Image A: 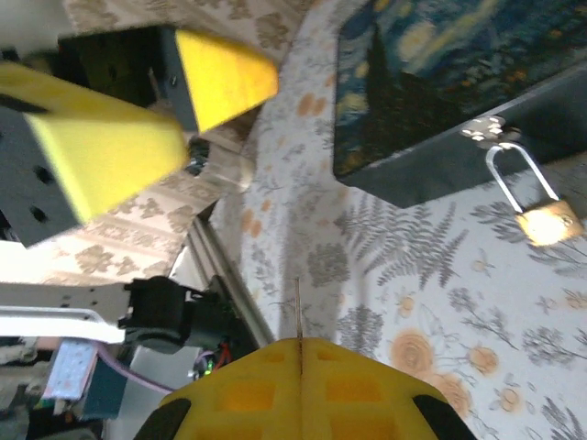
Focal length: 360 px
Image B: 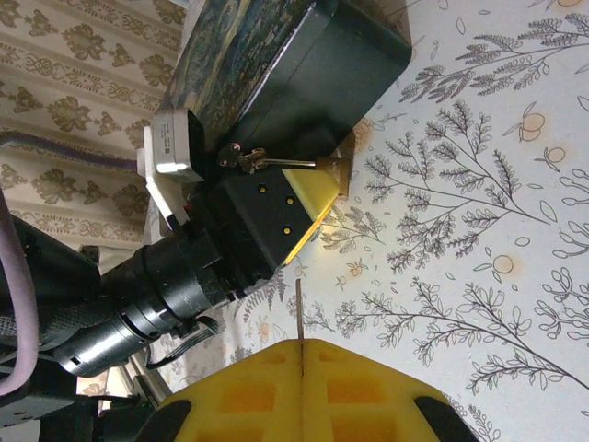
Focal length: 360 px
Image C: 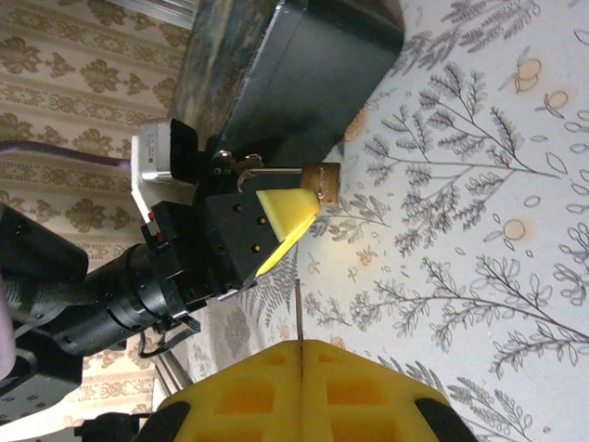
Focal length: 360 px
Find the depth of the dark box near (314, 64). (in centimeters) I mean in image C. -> 21.2
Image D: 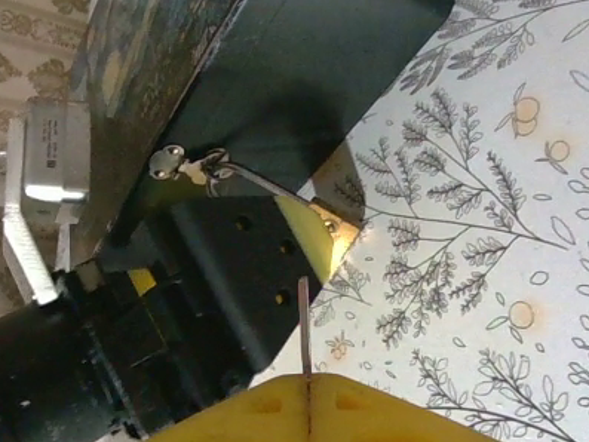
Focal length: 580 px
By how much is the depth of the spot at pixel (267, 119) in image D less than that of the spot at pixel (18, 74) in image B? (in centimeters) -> 39.0
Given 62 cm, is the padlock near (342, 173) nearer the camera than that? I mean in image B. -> Yep.
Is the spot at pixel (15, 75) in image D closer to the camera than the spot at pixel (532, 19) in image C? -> Nope.
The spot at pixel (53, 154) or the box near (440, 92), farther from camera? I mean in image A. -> box near (440, 92)
